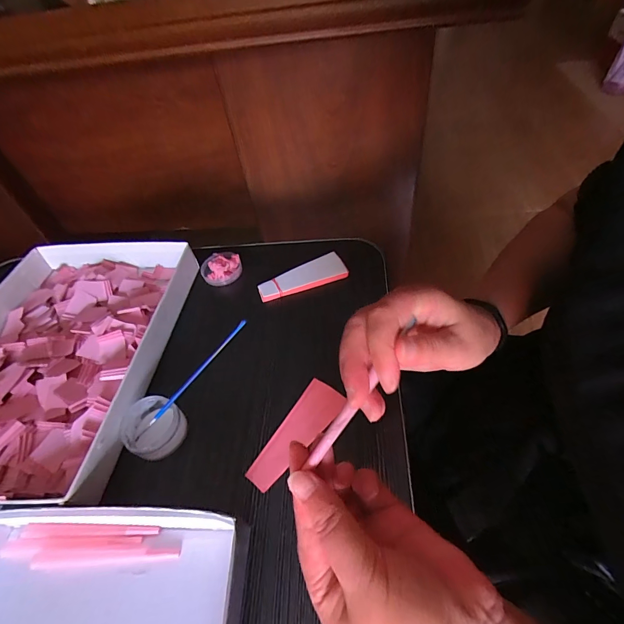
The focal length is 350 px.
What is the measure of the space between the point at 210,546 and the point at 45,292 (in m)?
0.396

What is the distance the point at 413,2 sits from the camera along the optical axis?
0.393 m

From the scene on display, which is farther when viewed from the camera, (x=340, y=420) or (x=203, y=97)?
(x=203, y=97)

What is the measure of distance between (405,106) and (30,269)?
61.0 cm

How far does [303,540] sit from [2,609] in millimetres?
239

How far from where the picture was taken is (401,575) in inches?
6.67

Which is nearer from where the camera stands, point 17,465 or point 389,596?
point 389,596

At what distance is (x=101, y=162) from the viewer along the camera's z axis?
2.601ft

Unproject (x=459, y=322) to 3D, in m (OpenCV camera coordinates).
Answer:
(0.103, 0.007, 0.247)

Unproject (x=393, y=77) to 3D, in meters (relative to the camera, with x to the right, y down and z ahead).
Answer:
(0.118, -0.340, 0.511)

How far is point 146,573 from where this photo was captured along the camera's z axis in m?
0.264

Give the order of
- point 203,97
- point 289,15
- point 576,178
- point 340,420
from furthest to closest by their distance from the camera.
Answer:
point 576,178
point 203,97
point 289,15
point 340,420

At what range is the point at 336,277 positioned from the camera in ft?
1.435

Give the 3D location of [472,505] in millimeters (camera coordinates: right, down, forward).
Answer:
(130, 157, 287)

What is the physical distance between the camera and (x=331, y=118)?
611 millimetres

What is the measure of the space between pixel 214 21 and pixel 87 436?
47.1 cm

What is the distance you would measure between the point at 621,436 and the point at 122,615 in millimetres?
334

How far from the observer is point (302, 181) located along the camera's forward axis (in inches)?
28.37

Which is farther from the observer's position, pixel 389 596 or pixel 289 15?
pixel 289 15

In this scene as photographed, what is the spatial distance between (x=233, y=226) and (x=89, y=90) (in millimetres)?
364

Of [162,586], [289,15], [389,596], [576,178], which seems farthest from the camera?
[576,178]

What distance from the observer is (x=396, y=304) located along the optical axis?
224 mm

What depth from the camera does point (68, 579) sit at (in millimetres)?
265
